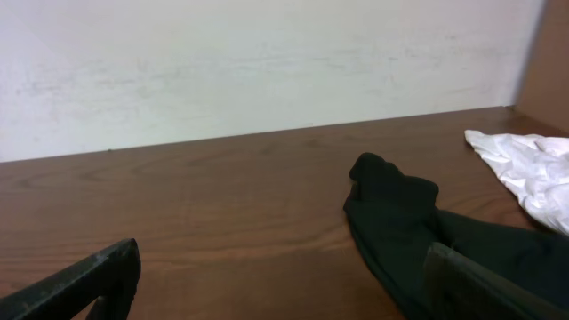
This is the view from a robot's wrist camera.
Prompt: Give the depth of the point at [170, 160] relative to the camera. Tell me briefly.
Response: Around 54.8 centimetres.

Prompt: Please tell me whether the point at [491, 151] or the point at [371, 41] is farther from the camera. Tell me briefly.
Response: the point at [371, 41]

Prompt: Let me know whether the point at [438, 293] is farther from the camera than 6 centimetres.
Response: Yes

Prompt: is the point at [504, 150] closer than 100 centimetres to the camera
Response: Yes

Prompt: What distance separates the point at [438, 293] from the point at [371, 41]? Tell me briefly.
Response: Somewhere around 55.2 centimetres.

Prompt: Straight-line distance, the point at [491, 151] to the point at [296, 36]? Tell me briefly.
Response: Looks like 38.8 centimetres.

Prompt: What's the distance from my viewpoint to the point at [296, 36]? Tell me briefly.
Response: 53.7 centimetres or so.

